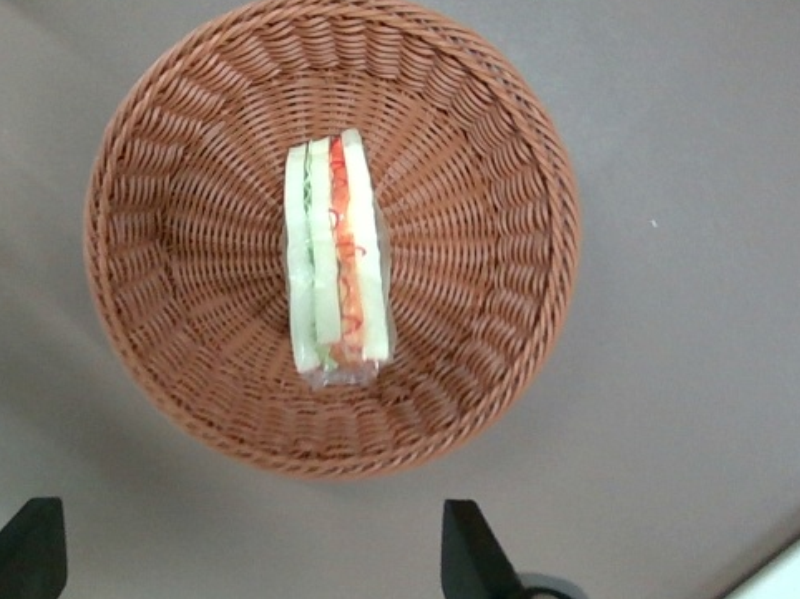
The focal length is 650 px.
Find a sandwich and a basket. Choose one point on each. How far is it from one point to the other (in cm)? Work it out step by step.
Sandwich: pixel (336, 261), depth ≈ 33.8 cm
Basket: pixel (186, 126), depth ≈ 40.1 cm
Gap in the image plane ≈ 12.6 cm
Depth gap = 40.1 - 33.8 = 6.3 cm
Straight-line distance = √(gap in the image plane² + depth gap²) = √(12.6² + 6.3²) = 14.1 cm
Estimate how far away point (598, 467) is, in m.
0.459
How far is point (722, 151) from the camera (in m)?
0.400
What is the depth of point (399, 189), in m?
0.402
